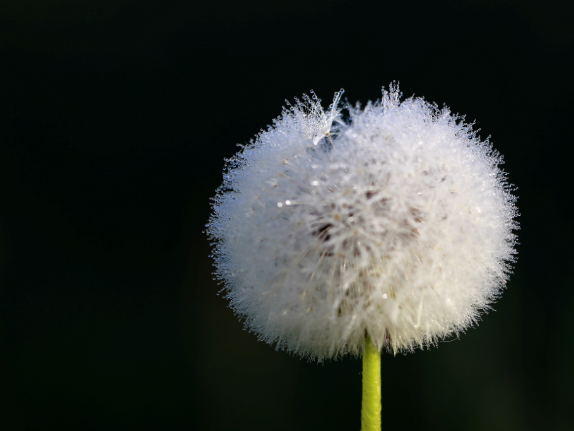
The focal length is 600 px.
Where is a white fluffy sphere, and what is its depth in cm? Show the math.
Position in the image: (362, 226)
Edges: (215, 247), (515, 206)
Apparent span = √((515 - 215)² + (247 - 206)²) = 303 px
True span ≈ 4.4 cm
Distance from the camera = focal length · true span / apparent span = 600 · 4.4 / 303 = 8.7 cm
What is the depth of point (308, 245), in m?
0.084
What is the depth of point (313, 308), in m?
0.084
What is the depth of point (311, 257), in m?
0.084
